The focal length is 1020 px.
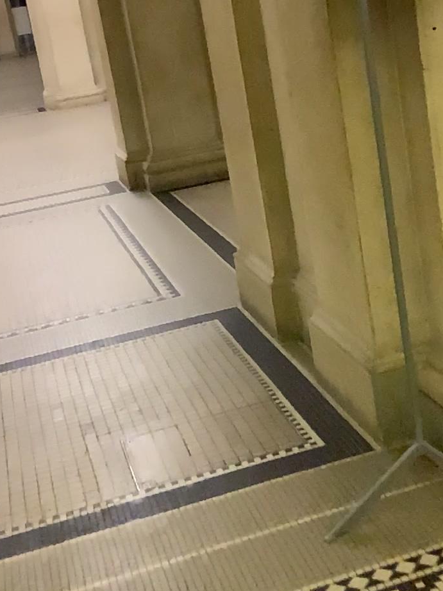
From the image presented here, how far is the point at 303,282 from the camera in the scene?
4009 millimetres

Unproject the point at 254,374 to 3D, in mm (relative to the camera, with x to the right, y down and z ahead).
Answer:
(130, 297, 3943)

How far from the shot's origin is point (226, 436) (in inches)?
136

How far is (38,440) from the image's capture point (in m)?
3.65

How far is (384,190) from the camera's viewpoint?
2928 millimetres

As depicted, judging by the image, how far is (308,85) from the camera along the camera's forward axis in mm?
3184

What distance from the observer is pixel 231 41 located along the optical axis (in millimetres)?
3990

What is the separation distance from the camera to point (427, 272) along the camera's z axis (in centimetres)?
296

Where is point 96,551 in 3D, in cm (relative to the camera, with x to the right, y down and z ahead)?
(-34, 69, 286)

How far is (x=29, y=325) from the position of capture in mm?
4942

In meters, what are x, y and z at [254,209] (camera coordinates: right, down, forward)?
(0.14, -0.36, 4.32)

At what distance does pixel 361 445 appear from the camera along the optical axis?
10.7 ft
